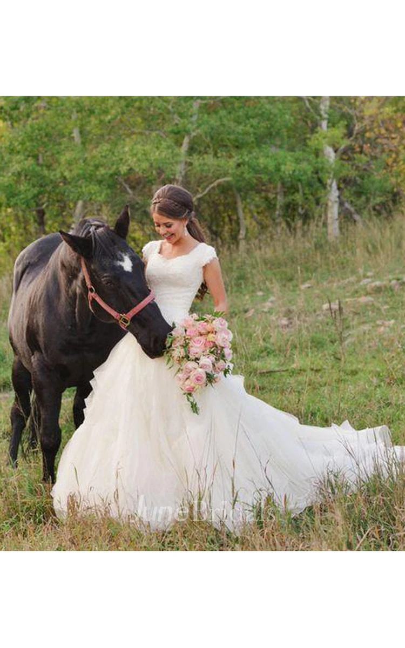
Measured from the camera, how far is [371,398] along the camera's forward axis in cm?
643

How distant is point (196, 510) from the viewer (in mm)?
4125

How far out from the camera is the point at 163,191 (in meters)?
4.34

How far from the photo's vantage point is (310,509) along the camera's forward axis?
4.43m

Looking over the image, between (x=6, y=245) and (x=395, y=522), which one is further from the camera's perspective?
(x=6, y=245)

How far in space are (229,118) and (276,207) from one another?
3.26 metres

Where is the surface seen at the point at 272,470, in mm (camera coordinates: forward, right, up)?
(4500, 415, -867)

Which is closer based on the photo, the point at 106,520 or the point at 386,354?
the point at 106,520

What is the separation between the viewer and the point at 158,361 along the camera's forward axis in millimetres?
4352

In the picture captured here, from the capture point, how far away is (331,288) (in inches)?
403

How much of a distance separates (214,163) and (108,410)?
7.47 m

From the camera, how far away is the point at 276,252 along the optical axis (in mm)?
11812

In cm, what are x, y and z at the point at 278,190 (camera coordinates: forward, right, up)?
(1412, 142, 249)

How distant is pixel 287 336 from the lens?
27.6 feet

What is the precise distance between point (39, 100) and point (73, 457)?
8427 millimetres

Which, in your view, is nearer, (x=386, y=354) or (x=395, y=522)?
(x=395, y=522)

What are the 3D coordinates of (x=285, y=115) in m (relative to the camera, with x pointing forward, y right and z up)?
(11.50, 1.27, 3.16)

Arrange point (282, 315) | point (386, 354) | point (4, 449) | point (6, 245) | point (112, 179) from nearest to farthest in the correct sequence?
point (4, 449)
point (386, 354)
point (282, 315)
point (112, 179)
point (6, 245)

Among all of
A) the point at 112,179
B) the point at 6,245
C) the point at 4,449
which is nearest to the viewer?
the point at 4,449

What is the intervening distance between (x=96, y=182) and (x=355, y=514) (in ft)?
27.1

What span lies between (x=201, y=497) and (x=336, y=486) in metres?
0.83

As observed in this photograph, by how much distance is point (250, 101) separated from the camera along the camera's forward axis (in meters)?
12.2

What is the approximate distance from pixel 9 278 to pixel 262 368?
18.6ft
